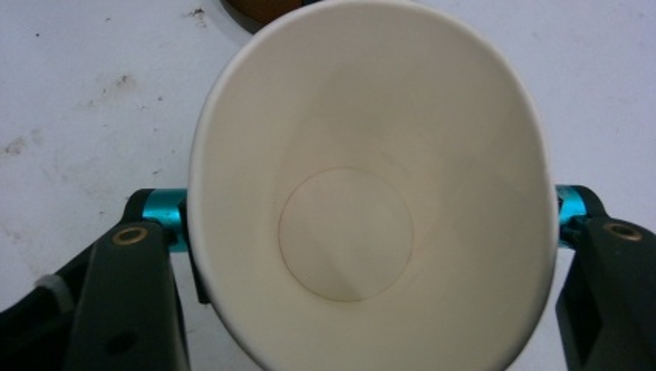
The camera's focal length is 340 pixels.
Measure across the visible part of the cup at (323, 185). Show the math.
Physical size ≈ 7.9 cm
Edge pixels: (191, 185), (553, 185)
Size in pixels = 553 - 191 = 362 px
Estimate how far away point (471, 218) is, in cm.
9.0
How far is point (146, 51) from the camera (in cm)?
15.9
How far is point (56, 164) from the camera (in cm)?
13.9
